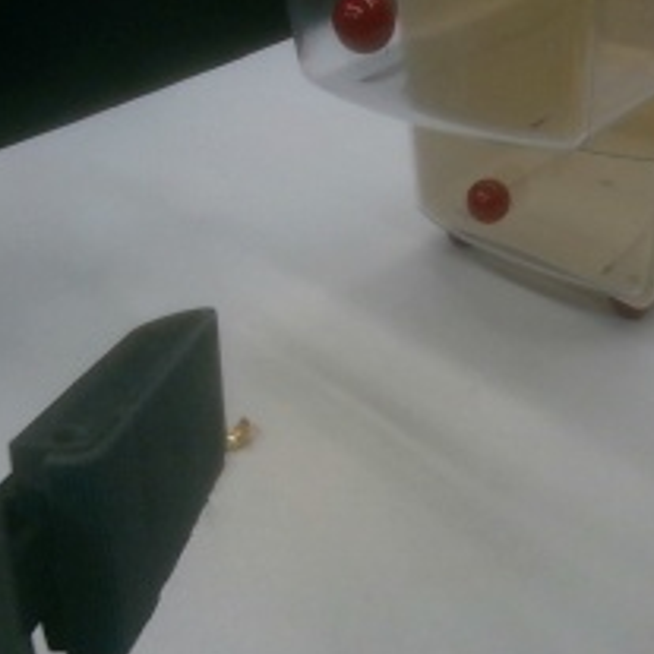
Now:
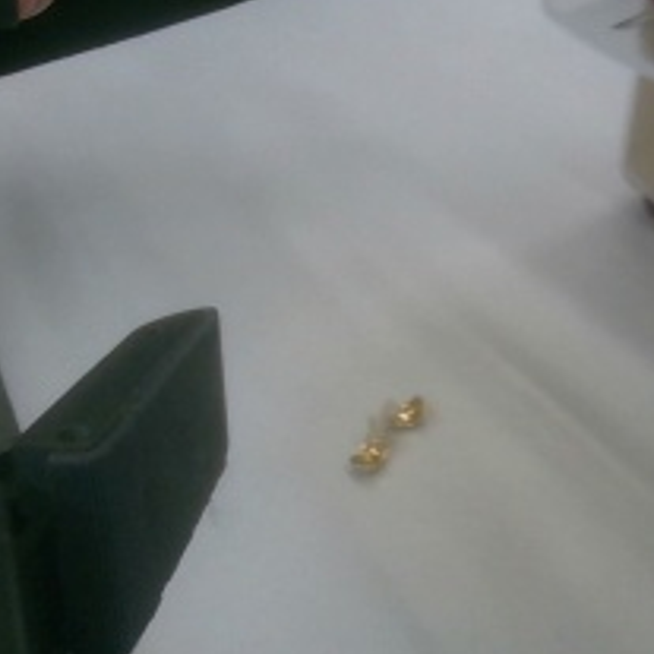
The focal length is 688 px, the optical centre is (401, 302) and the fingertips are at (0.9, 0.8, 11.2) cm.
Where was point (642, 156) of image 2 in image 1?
[432, 194]
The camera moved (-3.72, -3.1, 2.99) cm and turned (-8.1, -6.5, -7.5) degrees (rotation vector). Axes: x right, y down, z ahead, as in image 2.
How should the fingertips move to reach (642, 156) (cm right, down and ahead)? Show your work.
Same point in image 1: (432, 194)
Lens distortion: small
With the camera's turn undone = (432, 194) rotated by (8.1, 6.5, 7.5) degrees = (534, 100)
Parallax in x = 534 - 642 = -108 px
Pixels from centre = 534 - 401 = 133 px
Depth = (focal length · move right - pixels from centre · move ahead) / parallax = (688 · (-3.72) - 133 · 2.99) / (-108) = (-2559.36 - 397.67) / (-108) = -2957.03 / (-108) = 27.4 cm
Right of the camera = (x - centre x) · depth / focal length = (642 - 401) · 27.4 / 688 = 9.6 cm
Down from the camera = (y - centre y) · depth / focal length = (156 - 302) · 27.4 / 688 = -5.8 cm
From the fingertips = (right, down, depth) - fingertips = (9.6, -5.8, 27.4) - (0.9, 0.8, 11.2) = (8.7, -6.6, 16.2) cm
Between the fingers? no
